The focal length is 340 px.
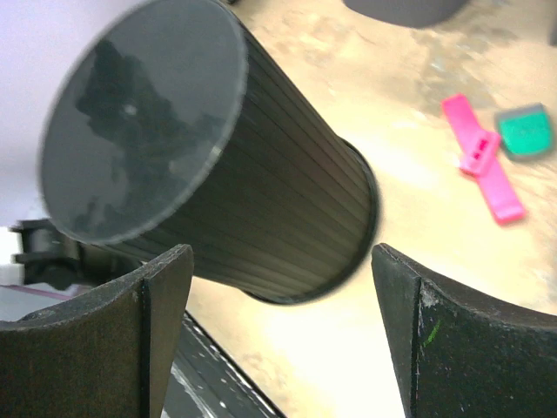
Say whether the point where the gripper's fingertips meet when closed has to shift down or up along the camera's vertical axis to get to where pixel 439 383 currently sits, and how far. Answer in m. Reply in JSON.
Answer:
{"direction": "down", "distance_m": 0.027}

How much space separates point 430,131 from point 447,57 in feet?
0.344

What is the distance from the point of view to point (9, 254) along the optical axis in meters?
0.422

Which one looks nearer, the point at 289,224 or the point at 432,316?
the point at 432,316

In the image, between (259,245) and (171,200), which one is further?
(259,245)

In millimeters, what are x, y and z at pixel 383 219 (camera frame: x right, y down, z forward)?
(118, 6, 407)

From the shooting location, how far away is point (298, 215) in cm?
28.0

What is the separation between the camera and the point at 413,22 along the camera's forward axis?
448 mm

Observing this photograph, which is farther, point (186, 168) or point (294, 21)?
point (294, 21)

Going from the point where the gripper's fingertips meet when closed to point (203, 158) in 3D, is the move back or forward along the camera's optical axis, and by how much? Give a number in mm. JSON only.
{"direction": "forward", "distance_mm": 45}

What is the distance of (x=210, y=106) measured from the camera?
0.204 m

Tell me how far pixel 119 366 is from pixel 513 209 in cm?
37.6

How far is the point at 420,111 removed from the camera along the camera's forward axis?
1.388ft

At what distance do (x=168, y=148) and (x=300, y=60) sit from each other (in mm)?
382

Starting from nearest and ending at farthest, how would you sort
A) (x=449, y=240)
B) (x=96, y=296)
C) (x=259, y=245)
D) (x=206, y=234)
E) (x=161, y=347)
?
1. (x=96, y=296)
2. (x=161, y=347)
3. (x=206, y=234)
4. (x=259, y=245)
5. (x=449, y=240)

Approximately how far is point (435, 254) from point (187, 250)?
0.311 meters

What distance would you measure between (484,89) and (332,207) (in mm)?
248

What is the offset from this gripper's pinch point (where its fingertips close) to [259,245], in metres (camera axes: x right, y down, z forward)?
(-0.018, 0.009, 0.119)

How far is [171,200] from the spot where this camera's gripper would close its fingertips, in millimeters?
82

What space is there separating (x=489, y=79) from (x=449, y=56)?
6.0 centimetres

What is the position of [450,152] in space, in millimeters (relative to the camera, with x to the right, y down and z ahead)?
(193, -71, 395)

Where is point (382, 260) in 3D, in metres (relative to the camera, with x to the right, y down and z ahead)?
(0.038, 0.018, 0.133)

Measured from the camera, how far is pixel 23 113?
627 mm

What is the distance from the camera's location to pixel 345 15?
51.3 cm

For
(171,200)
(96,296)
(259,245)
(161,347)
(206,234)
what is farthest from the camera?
(259,245)

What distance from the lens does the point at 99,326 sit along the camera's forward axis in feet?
0.245

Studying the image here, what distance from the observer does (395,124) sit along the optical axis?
0.433m
